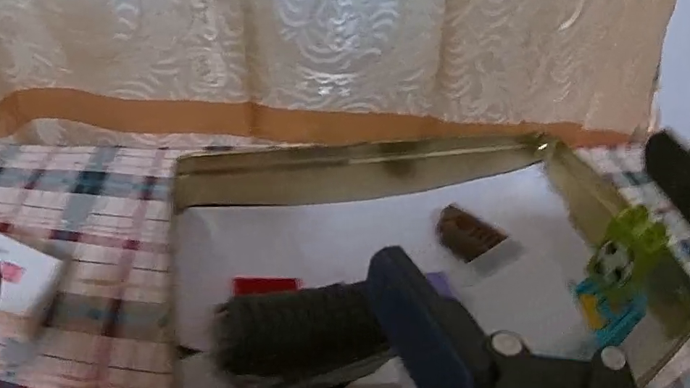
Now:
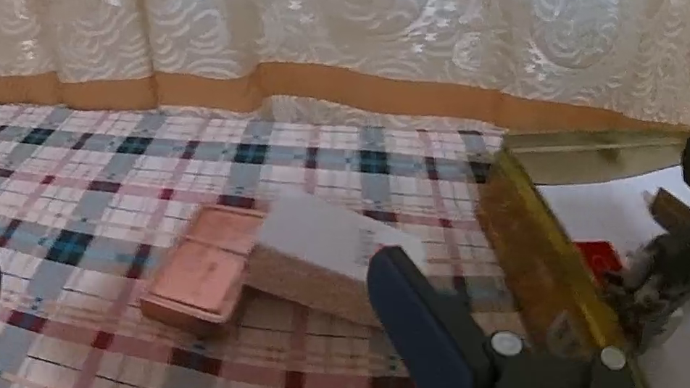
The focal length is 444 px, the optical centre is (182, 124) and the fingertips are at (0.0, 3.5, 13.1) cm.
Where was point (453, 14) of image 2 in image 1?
[170, 31]
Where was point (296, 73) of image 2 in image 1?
[49, 98]
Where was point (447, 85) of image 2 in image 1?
[183, 102]
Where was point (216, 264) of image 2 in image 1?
out of view
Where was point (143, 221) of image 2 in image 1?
out of view
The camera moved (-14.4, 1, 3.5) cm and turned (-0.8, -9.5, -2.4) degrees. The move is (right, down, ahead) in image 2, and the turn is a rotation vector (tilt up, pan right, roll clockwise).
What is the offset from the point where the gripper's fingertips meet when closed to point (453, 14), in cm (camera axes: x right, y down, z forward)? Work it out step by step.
Match in image 1: (170, 31)
Lens distortion: too large to triangulate
Depth ≈ 26.5 cm
Right of the camera ≈ 19.2 cm
Down from the camera ≈ -7.8 cm
From the fingertips = (right, down, depth) - fingertips = (19.2, -7.8, 26.5) - (0.0, 3.5, 13.1) = (19.2, -11.3, 13.4) cm
Between the fingers? no
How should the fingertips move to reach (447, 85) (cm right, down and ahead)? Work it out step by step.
Match in image 1: (183, 102)
Lens distortion: too large to triangulate
Depth ≈ 29.5 cm
Right of the camera ≈ 20.3 cm
Down from the camera ≈ -3.0 cm
From the fingertips = (right, down, depth) - fingertips = (20.3, -3.0, 29.5) - (0.0, 3.5, 13.1) = (20.3, -6.5, 16.4) cm
Between the fingers? no
